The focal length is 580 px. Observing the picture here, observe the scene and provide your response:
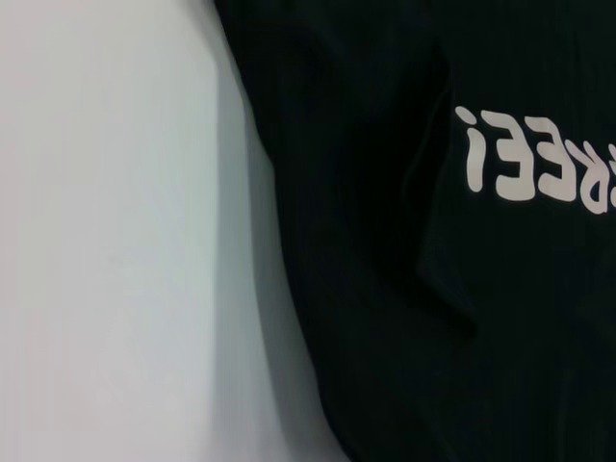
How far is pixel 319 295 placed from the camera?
0.701 ft

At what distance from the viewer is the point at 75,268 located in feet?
0.584

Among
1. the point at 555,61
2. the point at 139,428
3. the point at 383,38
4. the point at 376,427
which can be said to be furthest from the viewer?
the point at 555,61

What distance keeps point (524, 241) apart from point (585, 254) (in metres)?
0.056

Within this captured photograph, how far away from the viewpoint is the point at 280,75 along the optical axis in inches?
9.28

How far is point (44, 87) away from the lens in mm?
191

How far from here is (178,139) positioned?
0.700 feet

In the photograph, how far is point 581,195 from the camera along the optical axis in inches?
13.76

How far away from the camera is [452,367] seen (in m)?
0.250

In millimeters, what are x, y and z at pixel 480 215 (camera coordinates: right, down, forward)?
(90, -10, 295)

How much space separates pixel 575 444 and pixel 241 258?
0.628 ft

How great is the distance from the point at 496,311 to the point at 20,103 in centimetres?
21.8

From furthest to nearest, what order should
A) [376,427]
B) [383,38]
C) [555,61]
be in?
1. [555,61]
2. [383,38]
3. [376,427]

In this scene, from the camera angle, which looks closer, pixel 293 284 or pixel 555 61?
pixel 293 284

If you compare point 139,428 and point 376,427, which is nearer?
point 139,428

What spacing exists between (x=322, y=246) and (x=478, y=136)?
134mm

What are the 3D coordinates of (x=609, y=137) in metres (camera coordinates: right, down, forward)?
(0.207, -0.066, 0.398)

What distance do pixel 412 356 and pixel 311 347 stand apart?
0.049 metres

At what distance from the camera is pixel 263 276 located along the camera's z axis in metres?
0.214

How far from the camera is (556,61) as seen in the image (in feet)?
1.286

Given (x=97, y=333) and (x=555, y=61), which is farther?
(x=555, y=61)

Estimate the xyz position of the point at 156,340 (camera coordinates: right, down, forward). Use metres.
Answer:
(-0.045, 0.033, 0.185)

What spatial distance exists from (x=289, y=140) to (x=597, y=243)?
21.9cm
